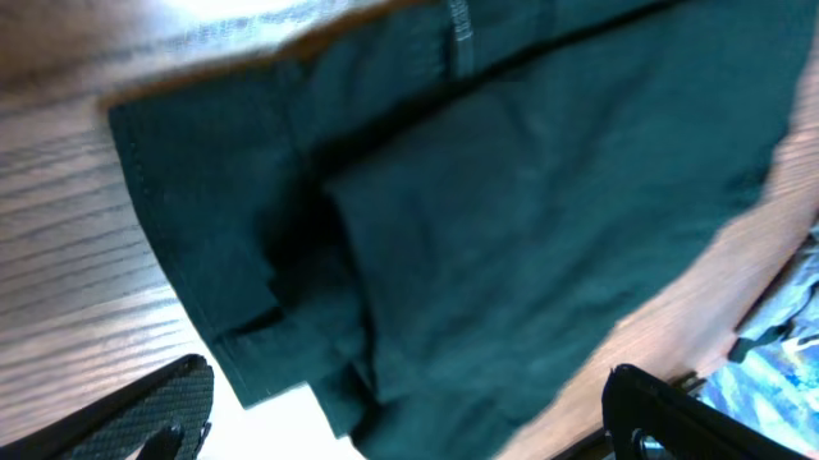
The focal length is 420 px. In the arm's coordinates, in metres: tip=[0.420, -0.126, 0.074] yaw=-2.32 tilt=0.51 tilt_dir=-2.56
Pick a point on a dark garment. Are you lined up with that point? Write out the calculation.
Dark garment: at (320, 202)
Spot straight below the gripper: (309, 223)
Gap right in the picture ≈ 0.005 m
Gap up in the picture ≈ 0.008 m
Picture right, in the arm's axes = (cos(yaw), sin(yaw)) = (cos(-2.32), sin(-2.32)) = (-0.681, -0.732)
Picture up, in the arm's axes = (-sin(yaw), cos(yaw)) = (0.732, -0.681)
Move = gap right · picture right + gap up · picture up = 0.005 · (-0.681, -0.732) + 0.008 · (0.732, -0.681) = (0.002, -0.009) m
New position = tip + move = (0.420, -0.126) + (0.002, -0.009) = (0.422, -0.135) m
Length of the move = √(0.002² + (-0.009)²) = 0.009 m
Lined up (within 0.02 m)? 0.009 < 0.02, so yes
